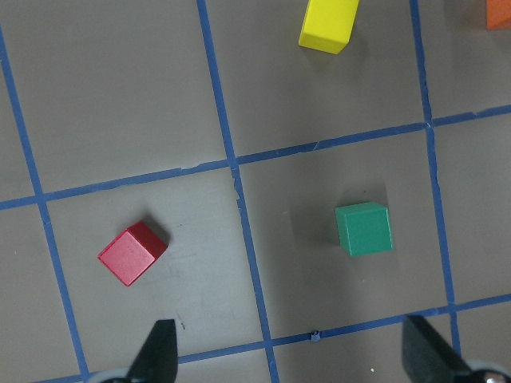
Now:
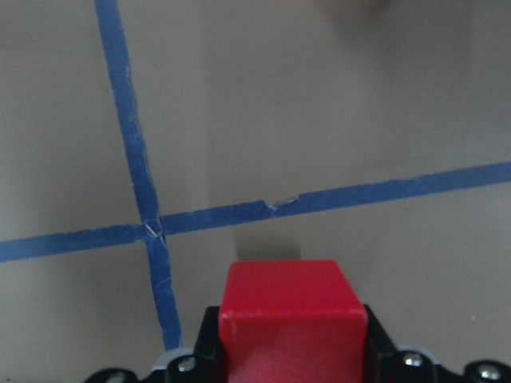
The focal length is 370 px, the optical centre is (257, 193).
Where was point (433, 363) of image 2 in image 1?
on the gripper
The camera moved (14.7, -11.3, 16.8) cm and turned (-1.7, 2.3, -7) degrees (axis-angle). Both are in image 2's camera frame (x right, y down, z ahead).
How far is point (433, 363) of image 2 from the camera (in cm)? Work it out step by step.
Match in image 1: it moves with the camera, so can't triangulate
Depth ~ 12.0 cm
